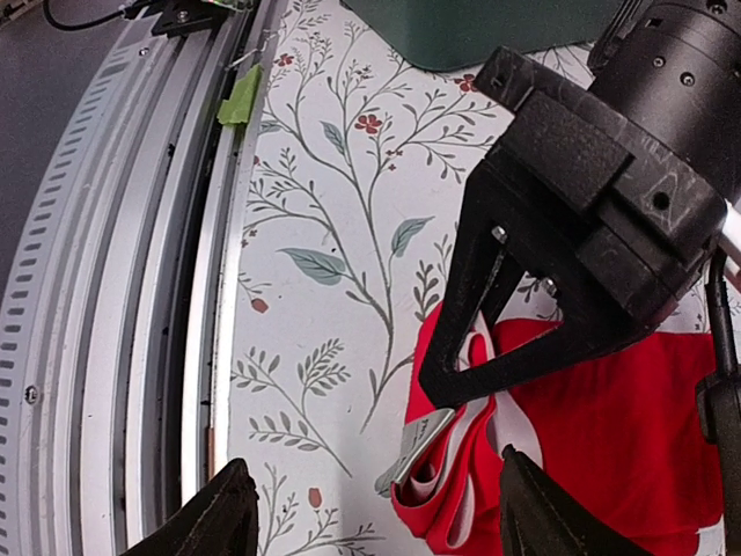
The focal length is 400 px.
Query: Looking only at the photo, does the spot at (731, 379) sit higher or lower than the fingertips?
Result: higher
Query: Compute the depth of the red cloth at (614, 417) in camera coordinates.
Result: 13.4 cm
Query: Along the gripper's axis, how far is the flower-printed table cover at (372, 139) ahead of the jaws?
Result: 16.3 cm
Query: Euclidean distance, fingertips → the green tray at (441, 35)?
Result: 23.0 cm
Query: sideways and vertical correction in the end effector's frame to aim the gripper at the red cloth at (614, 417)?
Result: right: 9.8 cm / down: 2.2 cm
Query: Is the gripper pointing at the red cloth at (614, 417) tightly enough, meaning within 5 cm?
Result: no
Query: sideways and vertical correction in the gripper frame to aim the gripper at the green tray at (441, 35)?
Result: right: 4.1 cm / up: 13.0 cm
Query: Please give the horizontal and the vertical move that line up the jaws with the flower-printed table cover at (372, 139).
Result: left: 0.1 cm / up: 6.5 cm
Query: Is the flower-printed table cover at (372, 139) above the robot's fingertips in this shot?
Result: yes
